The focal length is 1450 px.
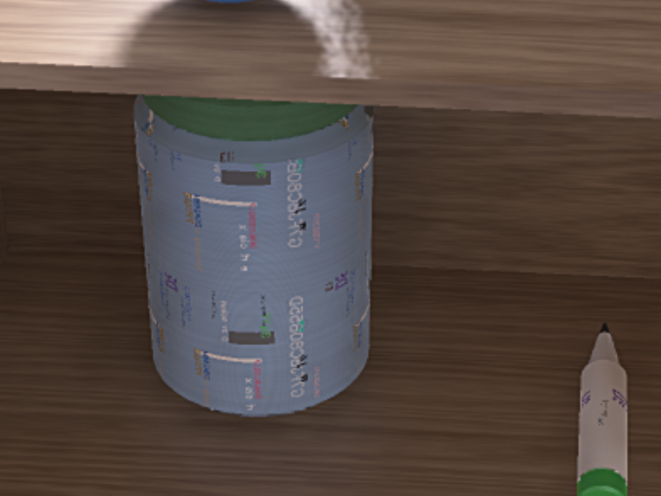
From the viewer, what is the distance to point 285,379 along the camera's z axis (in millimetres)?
498

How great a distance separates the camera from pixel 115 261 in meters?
0.597

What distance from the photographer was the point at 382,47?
0.977 feet

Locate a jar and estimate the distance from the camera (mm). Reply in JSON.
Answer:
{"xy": [256, 248], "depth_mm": 468}

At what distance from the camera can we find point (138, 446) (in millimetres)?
501

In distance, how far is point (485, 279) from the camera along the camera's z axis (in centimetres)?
58.6

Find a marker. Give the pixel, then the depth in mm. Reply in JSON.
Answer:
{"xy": [602, 436], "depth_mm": 479}

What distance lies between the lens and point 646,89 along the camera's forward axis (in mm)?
283
